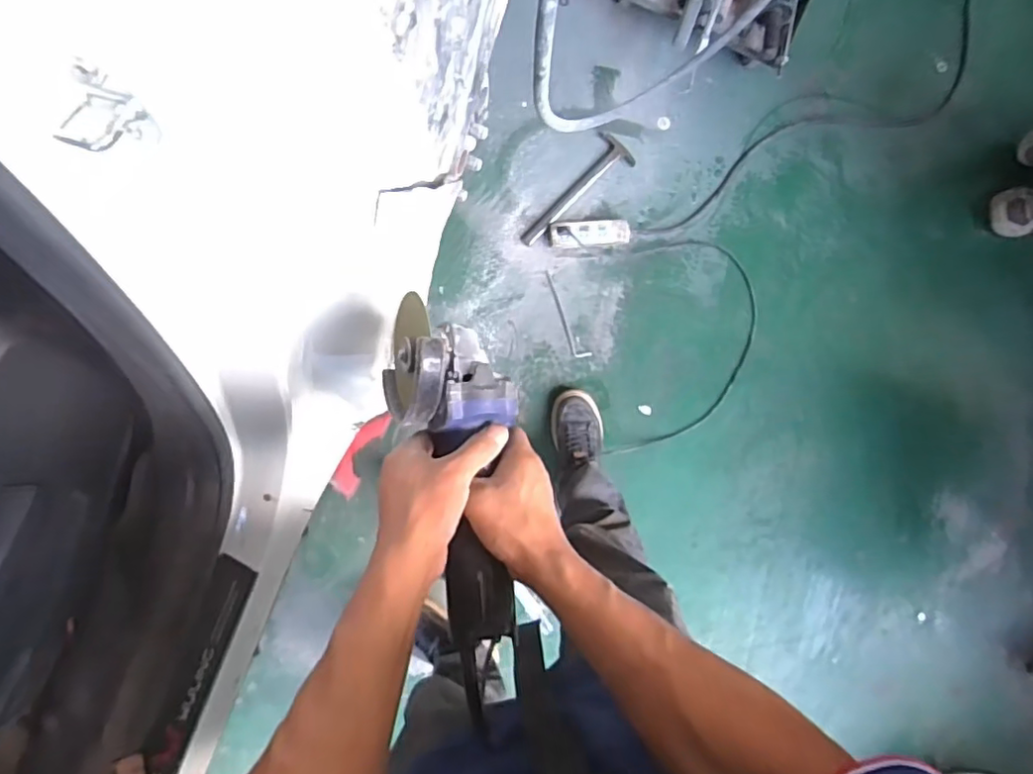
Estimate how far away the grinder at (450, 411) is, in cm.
50.2
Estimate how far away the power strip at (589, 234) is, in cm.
133.9
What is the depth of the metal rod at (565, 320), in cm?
133.2
